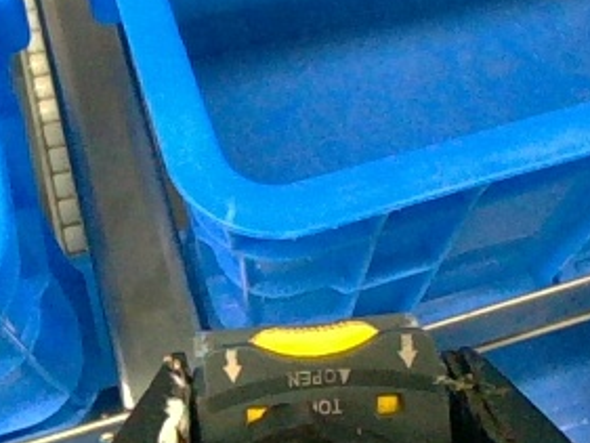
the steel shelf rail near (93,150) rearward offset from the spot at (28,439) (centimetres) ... 5.6
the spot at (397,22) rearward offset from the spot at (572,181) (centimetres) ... 18.1
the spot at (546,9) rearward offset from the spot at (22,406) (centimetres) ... 13.8
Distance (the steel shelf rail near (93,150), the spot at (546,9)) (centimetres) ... 24.6
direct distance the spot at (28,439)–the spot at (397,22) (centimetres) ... 27.0
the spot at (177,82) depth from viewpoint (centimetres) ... 22.7
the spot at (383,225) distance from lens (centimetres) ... 23.2
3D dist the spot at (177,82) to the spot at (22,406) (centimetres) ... 15.2
